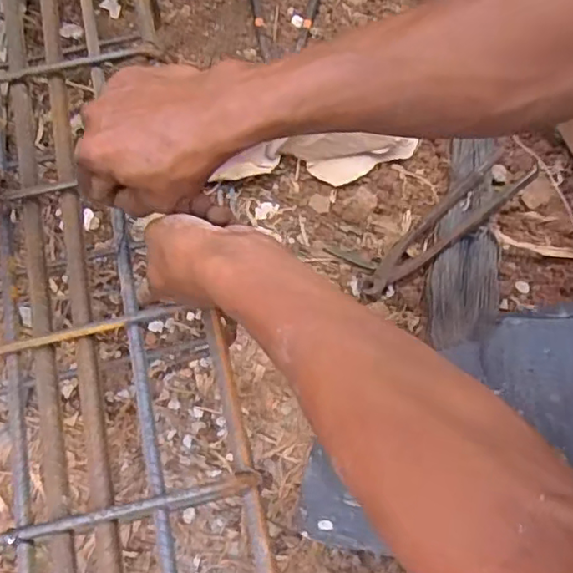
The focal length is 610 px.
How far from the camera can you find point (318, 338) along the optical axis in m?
0.278

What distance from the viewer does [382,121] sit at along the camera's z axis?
33.5 centimetres

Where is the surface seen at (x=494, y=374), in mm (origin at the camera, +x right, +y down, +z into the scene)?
(120, 51, 352)

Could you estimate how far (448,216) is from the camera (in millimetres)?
658

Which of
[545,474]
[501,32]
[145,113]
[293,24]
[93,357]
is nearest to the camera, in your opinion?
[545,474]

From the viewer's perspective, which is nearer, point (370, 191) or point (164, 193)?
point (164, 193)

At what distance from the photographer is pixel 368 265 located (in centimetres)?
67.9

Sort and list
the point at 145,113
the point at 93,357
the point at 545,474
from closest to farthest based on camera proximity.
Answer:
the point at 545,474
the point at 145,113
the point at 93,357

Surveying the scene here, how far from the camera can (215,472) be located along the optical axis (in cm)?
59.5

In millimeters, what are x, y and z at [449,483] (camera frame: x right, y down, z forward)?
(58, 70, 215)

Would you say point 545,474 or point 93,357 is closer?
point 545,474

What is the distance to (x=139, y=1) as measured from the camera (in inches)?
22.29

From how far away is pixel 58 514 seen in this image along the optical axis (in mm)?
384

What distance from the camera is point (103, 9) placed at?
765 millimetres

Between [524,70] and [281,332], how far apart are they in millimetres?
180

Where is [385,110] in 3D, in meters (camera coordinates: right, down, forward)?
(0.054, -0.095, 0.328)

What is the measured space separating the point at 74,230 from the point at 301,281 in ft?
0.766

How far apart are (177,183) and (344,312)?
0.447 feet

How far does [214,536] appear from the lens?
569 millimetres

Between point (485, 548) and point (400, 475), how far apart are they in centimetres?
3.8

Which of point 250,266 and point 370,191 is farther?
point 370,191

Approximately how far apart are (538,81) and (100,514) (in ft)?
1.161

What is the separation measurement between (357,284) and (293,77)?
14.61 inches
